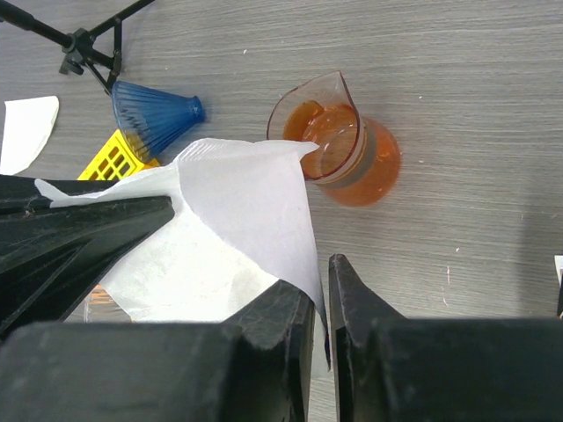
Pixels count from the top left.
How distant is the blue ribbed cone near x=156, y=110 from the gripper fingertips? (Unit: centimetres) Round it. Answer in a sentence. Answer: The distance from the fingertips to the blue ribbed cone near x=156, y=110 is 36 centimetres.
